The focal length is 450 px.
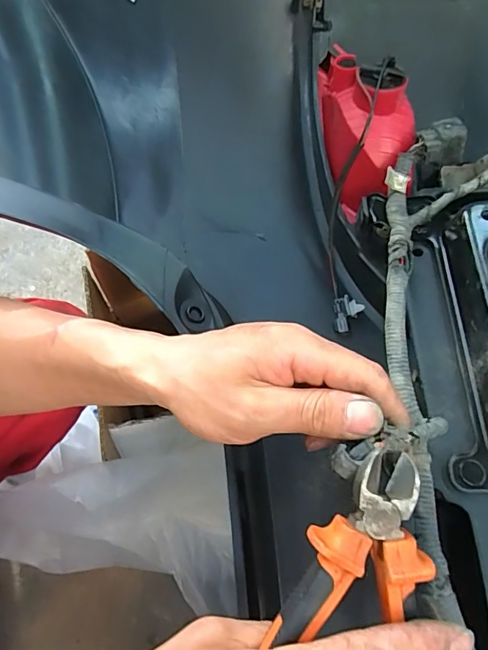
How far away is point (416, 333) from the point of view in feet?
1.073

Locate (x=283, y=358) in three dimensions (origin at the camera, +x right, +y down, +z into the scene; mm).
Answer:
(21, 18, 236)

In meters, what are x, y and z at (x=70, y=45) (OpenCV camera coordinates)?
(-0.157, -0.252, 0.398)

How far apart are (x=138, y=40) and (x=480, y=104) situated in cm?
33.4

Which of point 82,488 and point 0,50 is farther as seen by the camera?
point 0,50

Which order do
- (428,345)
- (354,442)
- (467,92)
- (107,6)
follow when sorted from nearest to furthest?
(354,442) < (428,345) < (107,6) < (467,92)

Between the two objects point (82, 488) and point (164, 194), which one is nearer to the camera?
point (82, 488)

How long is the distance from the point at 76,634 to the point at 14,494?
33.0 centimetres

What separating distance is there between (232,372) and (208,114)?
0.309 m

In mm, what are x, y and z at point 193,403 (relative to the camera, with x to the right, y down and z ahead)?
(-28, 42, 243)

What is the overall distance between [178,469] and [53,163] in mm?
304

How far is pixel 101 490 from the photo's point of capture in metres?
0.361

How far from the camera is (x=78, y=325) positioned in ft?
1.001

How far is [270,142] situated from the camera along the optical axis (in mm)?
449

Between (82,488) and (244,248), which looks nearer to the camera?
(82,488)

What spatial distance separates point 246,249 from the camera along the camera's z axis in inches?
17.15

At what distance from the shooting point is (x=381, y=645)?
195 mm

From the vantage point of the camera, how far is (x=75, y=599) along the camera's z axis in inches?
24.68

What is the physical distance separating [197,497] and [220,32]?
44.3cm

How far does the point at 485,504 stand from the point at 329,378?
0.129m

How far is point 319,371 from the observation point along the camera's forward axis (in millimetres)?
236

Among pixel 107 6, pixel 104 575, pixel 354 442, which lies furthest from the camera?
pixel 104 575

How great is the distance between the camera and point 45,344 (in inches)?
11.89
